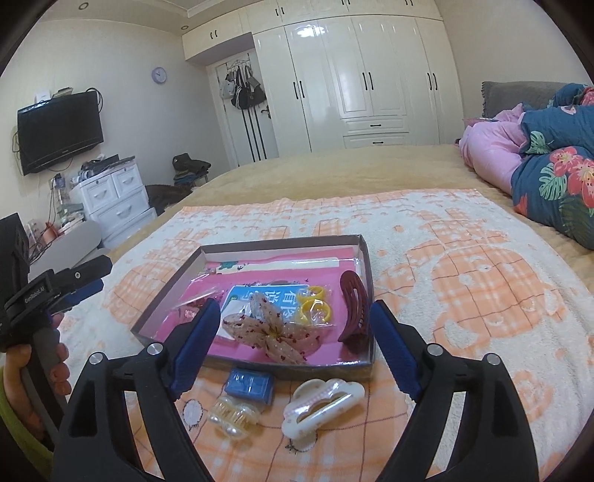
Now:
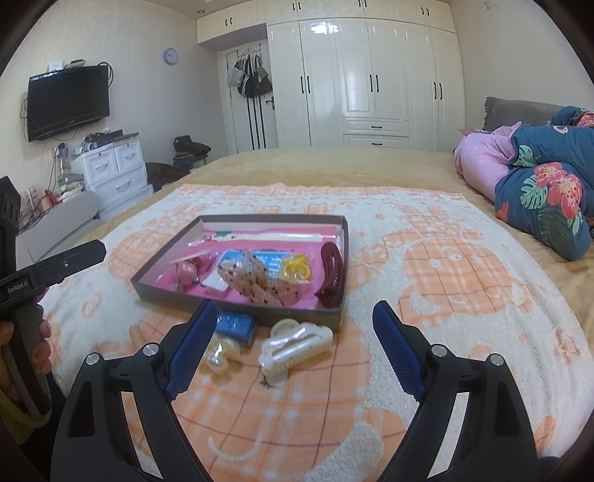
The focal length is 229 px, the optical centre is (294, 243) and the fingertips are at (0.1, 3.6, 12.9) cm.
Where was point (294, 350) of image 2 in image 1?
[321, 414]
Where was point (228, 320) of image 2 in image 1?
[243, 380]
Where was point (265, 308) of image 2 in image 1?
[284, 366]
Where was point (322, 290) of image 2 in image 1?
[347, 335]
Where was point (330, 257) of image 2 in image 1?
[352, 289]
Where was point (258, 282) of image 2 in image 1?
[272, 330]
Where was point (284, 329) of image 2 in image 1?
[309, 391]
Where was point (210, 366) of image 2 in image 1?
[227, 435]
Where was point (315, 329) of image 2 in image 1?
[343, 386]
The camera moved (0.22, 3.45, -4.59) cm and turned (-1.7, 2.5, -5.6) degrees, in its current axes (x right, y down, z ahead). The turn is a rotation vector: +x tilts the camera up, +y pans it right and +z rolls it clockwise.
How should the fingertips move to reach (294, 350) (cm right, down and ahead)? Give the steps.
Same point in image 1: (321, 414)
Lens distortion: too large to triangulate
Depth ≈ 19.1 cm
Right of the camera ≈ 0.0 cm
Down from the camera ≈ 9.7 cm
Offset = (right, down, depth) - fingertips = (0.0, 9.7, 19.1) - (0.1, 3.6, 12.9) = (-0.1, 6.1, 6.2) cm
Between the fingers? no
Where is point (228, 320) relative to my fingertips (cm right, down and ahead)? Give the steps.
Same point in image 1: (243, 380)
Lens distortion: too large to triangulate
Depth ≈ 23.0 cm
Right of the camera ≈ -7.1 cm
Down from the camera ≈ 8.2 cm
Offset = (right, down, depth) - fingertips = (-7.1, 8.2, 23.0) - (0.1, 3.6, 12.9) = (-7.2, 4.6, 10.1) cm
Between the fingers? no
